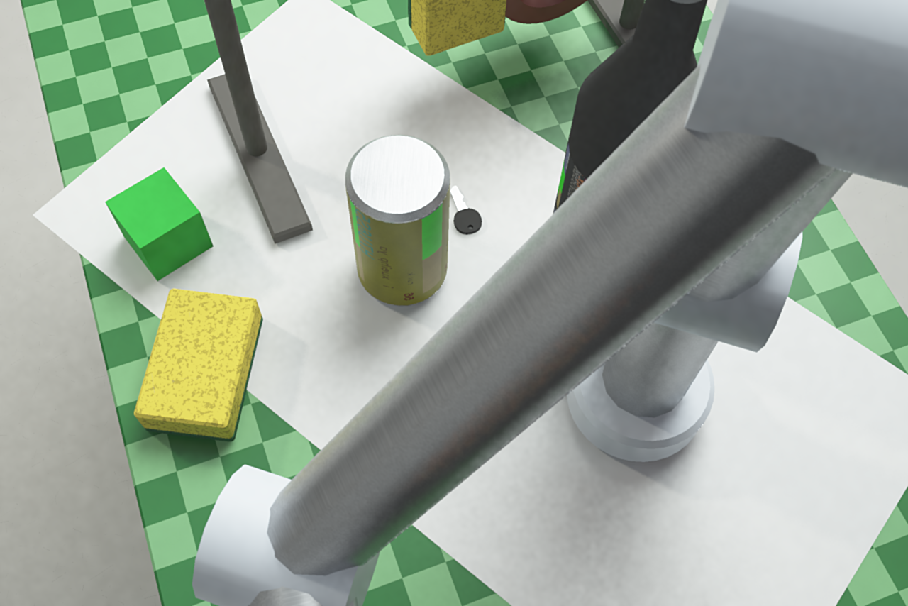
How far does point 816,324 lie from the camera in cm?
70.6

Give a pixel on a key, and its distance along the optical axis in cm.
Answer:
(464,215), 73.8 cm

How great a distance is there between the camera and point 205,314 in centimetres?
66.6

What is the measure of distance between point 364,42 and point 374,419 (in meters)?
0.475

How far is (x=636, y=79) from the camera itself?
1.684 feet

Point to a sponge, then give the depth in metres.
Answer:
(200, 365), 0.649 metres

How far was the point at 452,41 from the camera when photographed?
0.739 m

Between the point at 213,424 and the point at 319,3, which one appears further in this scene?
the point at 319,3

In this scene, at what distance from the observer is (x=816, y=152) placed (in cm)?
29.9

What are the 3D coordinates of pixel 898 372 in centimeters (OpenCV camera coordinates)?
(31.3, 4.9, 69.1)

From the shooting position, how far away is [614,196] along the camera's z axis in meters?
0.334

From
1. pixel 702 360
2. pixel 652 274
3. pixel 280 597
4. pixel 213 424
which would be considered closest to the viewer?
pixel 652 274

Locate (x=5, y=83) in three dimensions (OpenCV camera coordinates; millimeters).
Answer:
(-730, -357, 1594)

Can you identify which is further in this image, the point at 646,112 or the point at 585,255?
the point at 646,112

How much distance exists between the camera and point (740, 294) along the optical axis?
0.474 m

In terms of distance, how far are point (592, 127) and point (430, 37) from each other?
0.226 meters

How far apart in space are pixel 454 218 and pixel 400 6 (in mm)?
218

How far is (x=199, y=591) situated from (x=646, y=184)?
315 millimetres

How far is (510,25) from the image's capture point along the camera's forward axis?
82.8 centimetres
